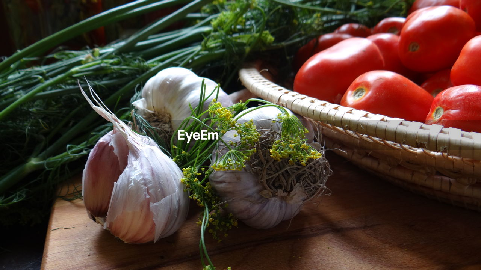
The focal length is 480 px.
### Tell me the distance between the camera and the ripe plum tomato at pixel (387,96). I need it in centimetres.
37 centimetres.

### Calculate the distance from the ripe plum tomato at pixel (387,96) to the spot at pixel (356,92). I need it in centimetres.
3 centimetres.

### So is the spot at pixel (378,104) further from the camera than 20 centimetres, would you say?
Yes.

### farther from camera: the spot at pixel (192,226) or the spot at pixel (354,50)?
The spot at pixel (354,50).

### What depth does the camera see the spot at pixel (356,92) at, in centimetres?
39 centimetres.

